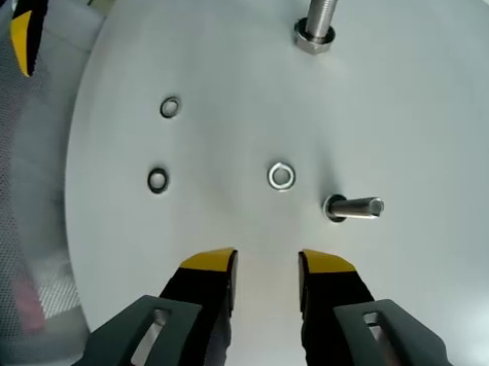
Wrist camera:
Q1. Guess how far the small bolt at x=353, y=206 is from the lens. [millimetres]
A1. about 105 millimetres

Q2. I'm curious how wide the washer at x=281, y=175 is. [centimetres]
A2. about 1.9 centimetres

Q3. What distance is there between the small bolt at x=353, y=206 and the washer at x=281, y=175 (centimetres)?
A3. about 5.5 centimetres

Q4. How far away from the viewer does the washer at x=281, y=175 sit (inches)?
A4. about 5.8 inches

